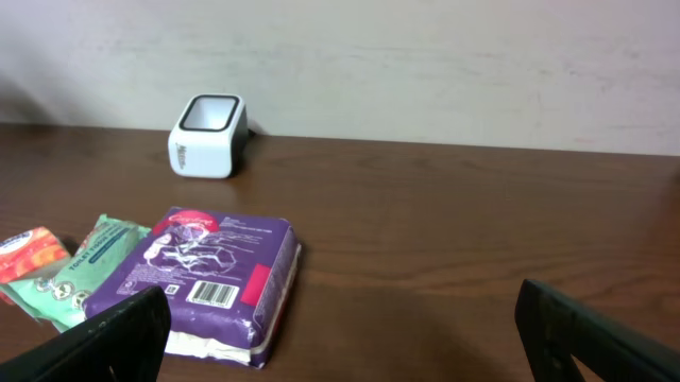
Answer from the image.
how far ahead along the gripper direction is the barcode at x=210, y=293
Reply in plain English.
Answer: 11.1 cm more.
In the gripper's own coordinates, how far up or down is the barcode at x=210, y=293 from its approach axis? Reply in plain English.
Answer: You'd move 9.1 cm down.
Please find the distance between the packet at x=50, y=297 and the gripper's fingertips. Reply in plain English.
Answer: Looks like 26.9 cm.
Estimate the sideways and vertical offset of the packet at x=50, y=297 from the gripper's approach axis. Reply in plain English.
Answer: The gripper should go 21.3 cm left and 10.7 cm down.
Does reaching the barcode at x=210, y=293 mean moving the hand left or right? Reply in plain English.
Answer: From what I can see, left.
